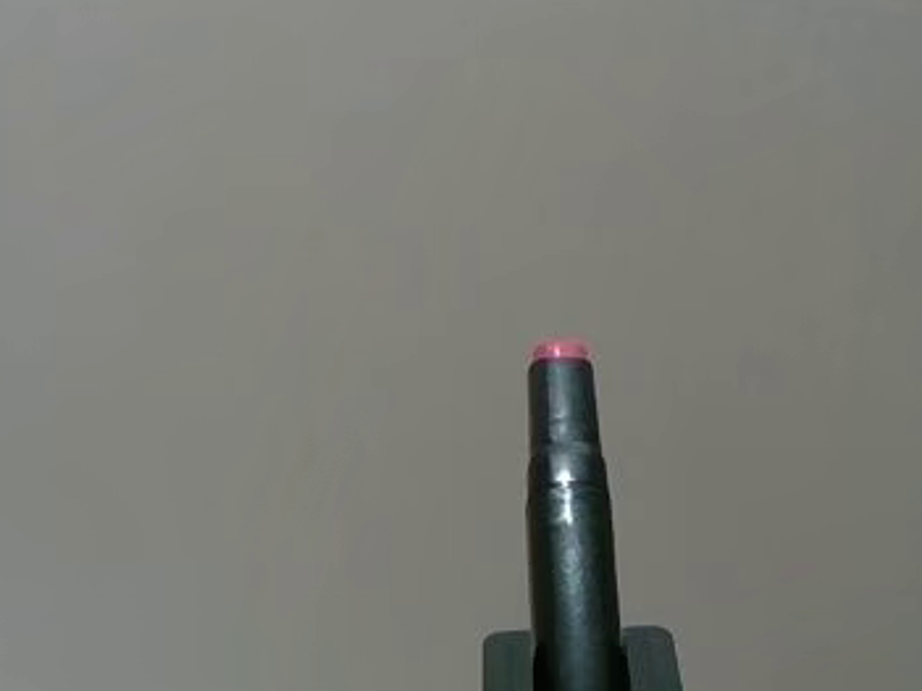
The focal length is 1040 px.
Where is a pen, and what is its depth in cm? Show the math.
Location: (573, 534)
Edge pixels: (531, 609), (618, 604)
Size in the image = √((618 - 531)² + (609 - 604)²) = 87 px
Real size ≈ 1.3 cm
Distance from the camera = focal length × real size / size in the image = 1040 × 1.3 / 87 = 15.5 cm
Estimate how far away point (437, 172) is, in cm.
31.9
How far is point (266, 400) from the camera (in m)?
0.341
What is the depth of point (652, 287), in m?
0.297
